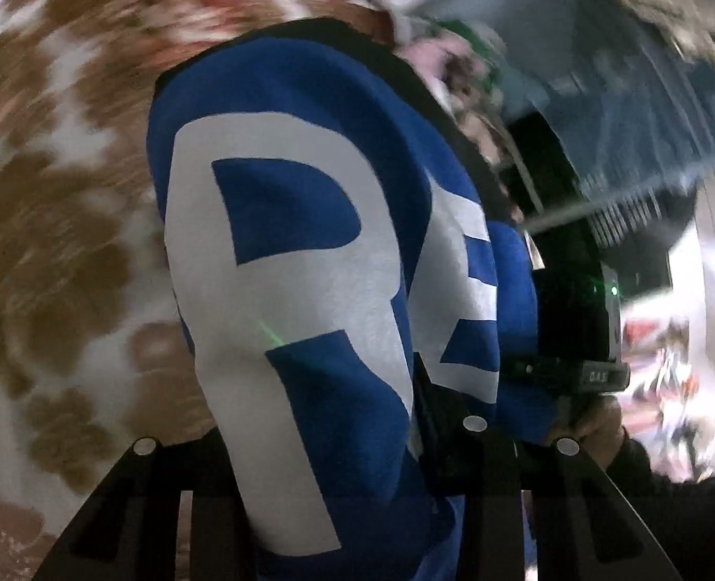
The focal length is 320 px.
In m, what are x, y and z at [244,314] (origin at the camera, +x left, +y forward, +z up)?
(0.026, 0.068, -0.006)

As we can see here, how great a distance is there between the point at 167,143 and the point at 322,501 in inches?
4.15

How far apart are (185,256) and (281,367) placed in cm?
3.7

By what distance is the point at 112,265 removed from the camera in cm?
22.5

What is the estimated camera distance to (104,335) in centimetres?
20.4

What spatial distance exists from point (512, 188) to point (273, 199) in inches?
39.95

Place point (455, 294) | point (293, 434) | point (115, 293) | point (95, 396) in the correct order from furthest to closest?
point (115, 293)
point (95, 396)
point (455, 294)
point (293, 434)

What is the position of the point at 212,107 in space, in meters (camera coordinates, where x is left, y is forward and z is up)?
(0.043, 0.076, 0.055)

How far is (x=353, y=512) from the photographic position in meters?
0.060

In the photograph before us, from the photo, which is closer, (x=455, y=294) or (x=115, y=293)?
(x=455, y=294)

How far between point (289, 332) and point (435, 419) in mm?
49

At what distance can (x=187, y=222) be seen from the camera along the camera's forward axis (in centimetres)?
7.1

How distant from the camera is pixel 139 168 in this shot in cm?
26.5

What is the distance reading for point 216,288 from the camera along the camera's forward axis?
0.227ft

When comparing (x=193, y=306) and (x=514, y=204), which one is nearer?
(x=193, y=306)

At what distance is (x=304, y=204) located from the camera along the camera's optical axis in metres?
0.078

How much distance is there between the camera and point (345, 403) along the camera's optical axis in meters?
0.066

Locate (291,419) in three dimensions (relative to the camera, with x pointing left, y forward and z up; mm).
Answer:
(14, 65, -29)

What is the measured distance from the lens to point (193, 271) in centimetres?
7.0

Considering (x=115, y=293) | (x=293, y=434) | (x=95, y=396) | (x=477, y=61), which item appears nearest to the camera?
(x=293, y=434)

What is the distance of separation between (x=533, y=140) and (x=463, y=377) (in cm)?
101.5

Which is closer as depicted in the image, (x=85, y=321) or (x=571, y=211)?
(x=85, y=321)

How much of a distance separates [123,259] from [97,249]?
0.096 ft
